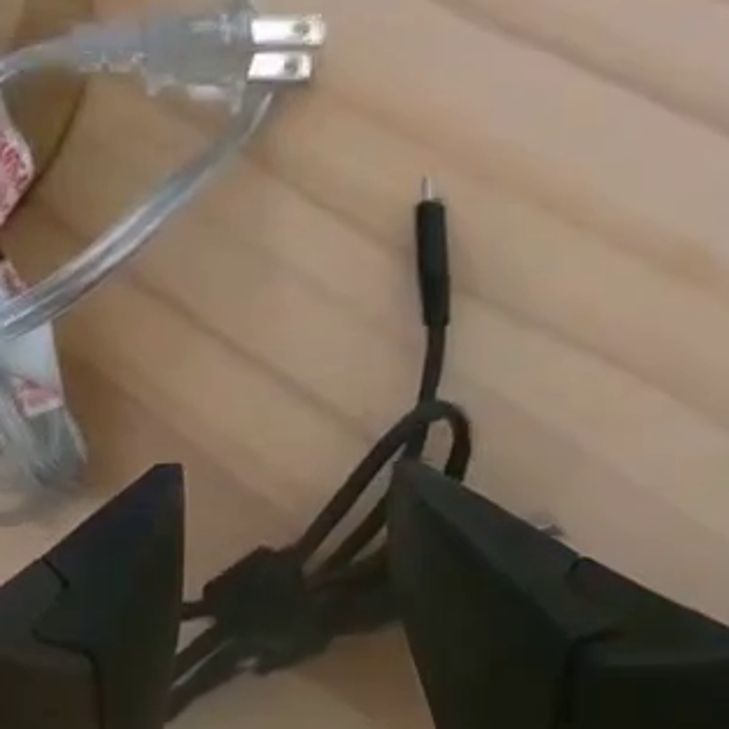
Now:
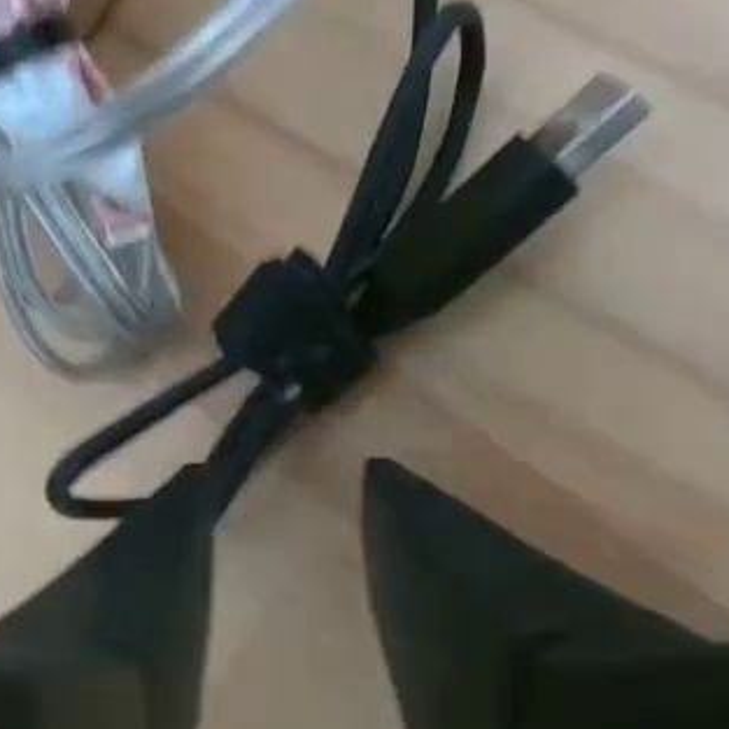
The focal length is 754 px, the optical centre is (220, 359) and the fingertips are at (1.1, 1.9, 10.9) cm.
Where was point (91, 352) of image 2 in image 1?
[10, 502]
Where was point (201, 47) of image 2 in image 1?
[93, 257]
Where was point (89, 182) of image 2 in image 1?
[11, 367]
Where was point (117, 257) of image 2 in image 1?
[33, 424]
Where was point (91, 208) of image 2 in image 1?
[12, 385]
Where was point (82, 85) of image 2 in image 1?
[6, 290]
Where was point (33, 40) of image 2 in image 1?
out of view
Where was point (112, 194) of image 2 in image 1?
[29, 375]
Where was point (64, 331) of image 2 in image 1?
out of view
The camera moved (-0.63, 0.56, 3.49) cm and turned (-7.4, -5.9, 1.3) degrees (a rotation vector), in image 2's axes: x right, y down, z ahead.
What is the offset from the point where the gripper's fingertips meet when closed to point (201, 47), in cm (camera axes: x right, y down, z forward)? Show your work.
Match in image 1: (93, 257)
Lens distortion: small
Corrected for the turn = (93, 257) rotated by (7.4, 5.9, -1.3) degrees = (166, 159)
Parallax in y = 159 − 47 = 112 px
Pixels from centre = 159 − 359 = -200 px
Depth = (focal length × move down − pixels from centre × move ahead) ÷ parallax = (754 × 0.56 − (-200) × 3.49) ÷ 112 = (422.24 − (-698)) ÷ 112 = 1120.24 ÷ 112 = 10.0 cm
Right of the camera = (x − centre x) × depth ÷ focal length = (201 − 220) × 10.0 ÷ 754 = -0.3 cm
Down from the camera = (y − centre y) × depth ÷ focal length = (47 − 359) × 10.0 ÷ 754 = -4.1 cm
From the fingertips = (right, down, depth) − fingertips = (-0.3, -4.1, 10.0) − (1.1, 1.9, 10.9) = (-1.4, -6.0, -0.9) cm
Between the fingers? no
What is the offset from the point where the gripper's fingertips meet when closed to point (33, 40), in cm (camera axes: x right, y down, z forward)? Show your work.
Match in image 1: out of view, so can't triangulate
Depth by eye ≈ 10.1 cm
Right of the camera = (x − centre x) × depth ÷ focal length = (33 − 220) × 10.1 ÷ 754 = -2.5 cm
Down from the camera = (y − centre y) × depth ÷ focal length = (40 − 359) × 10.1 ÷ 754 = -4.3 cm
From the fingertips = (right, down, depth) − fingertips = (-2.5, -4.3, 10.1) − (1.1, 1.9, 10.9) = (-3.6, -6.2, -0.8) cm
Between the fingers? no
